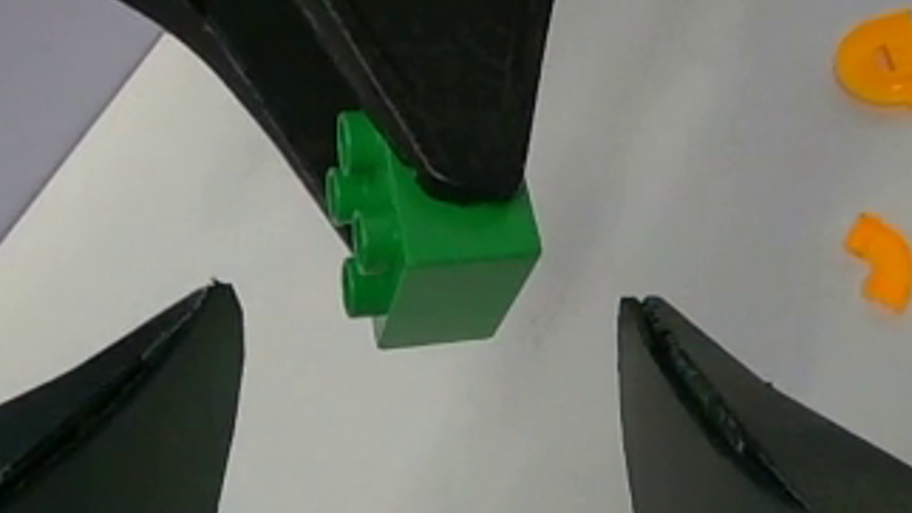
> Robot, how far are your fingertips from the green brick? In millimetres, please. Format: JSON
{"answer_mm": 8}
